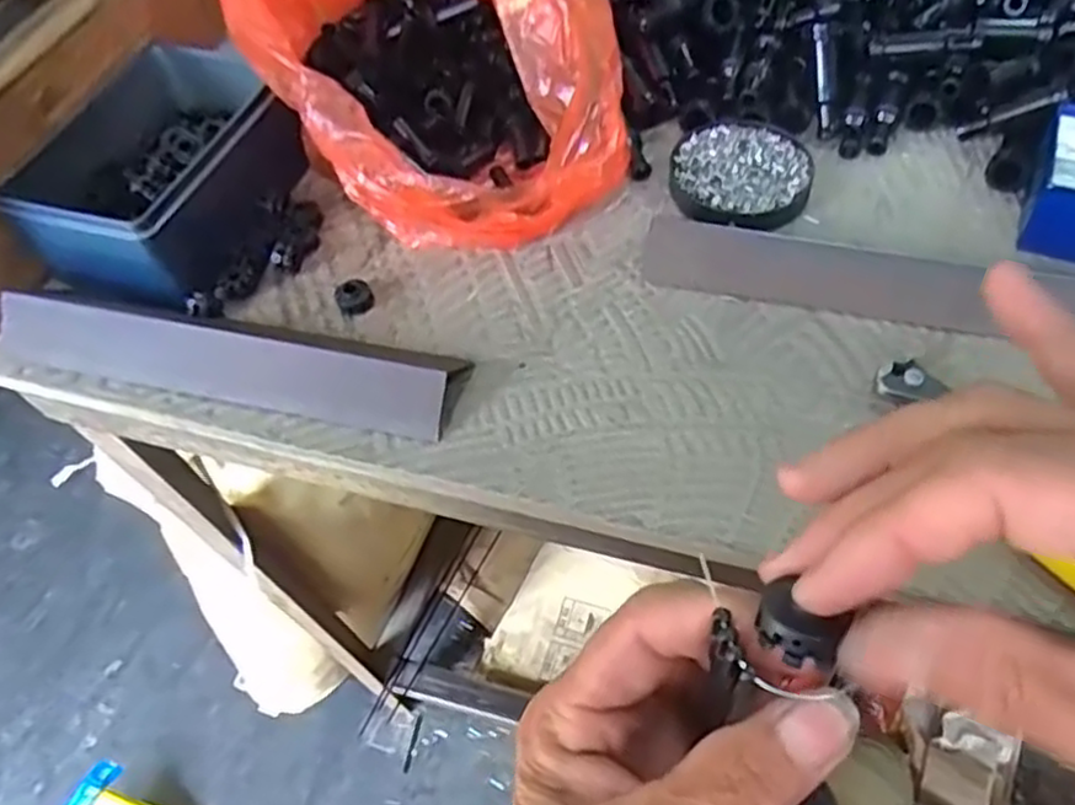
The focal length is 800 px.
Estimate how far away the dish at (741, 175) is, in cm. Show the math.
Endpoints: (668, 175), (814, 175)
Real size ≈ 8.7 cm
Size in pixels = 814 − 668 = 146 px
Depth = focal length × real size ÷ size in pixels = 800 × 8.7 ÷ 146 = 47.7 cm
